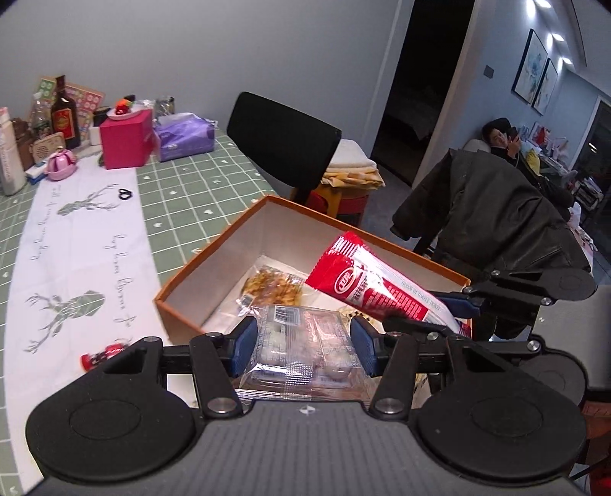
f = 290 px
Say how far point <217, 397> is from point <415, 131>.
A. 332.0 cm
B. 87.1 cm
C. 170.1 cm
A. 332.0 cm
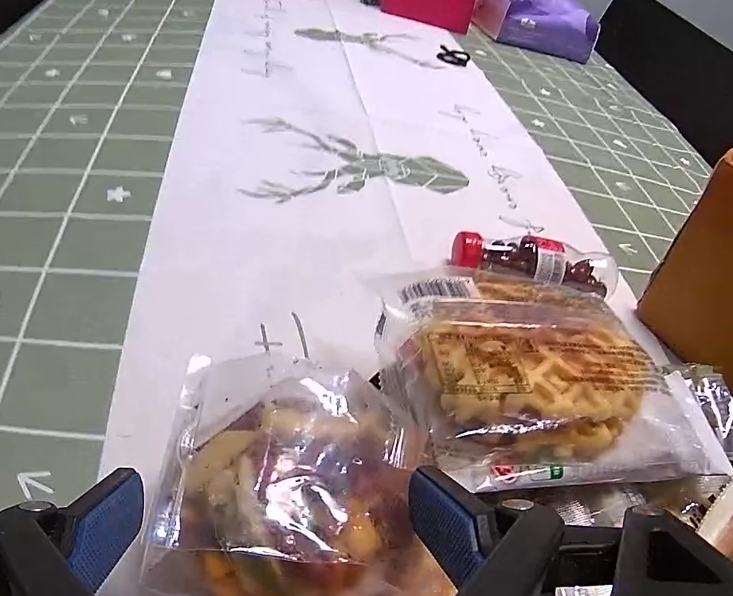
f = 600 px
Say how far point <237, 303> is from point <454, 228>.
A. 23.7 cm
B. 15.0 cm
B. 15.0 cm
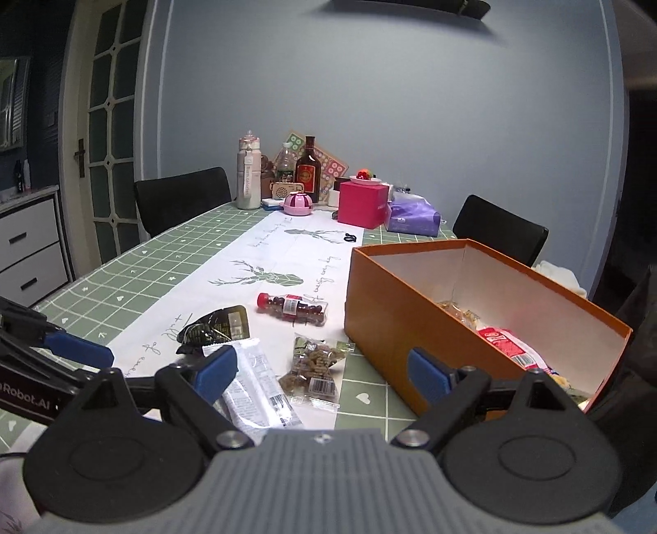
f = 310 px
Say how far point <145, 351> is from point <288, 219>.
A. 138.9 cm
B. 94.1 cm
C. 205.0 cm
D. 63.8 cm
D. 63.8 cm
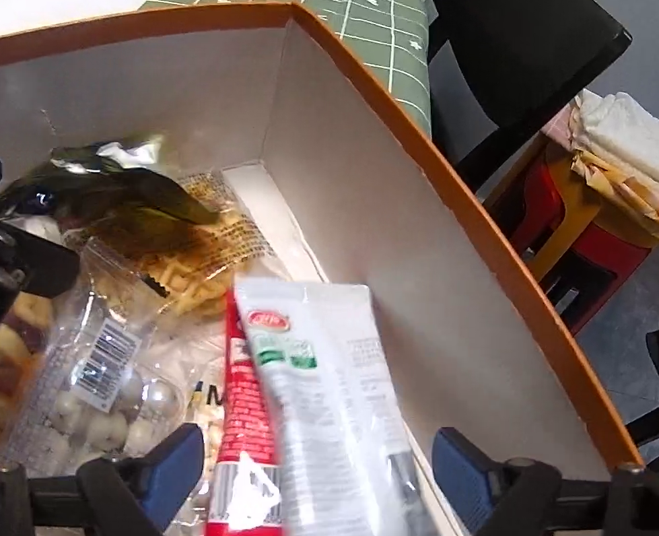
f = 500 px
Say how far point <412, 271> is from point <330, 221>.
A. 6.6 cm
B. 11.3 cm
A. 6.6 cm
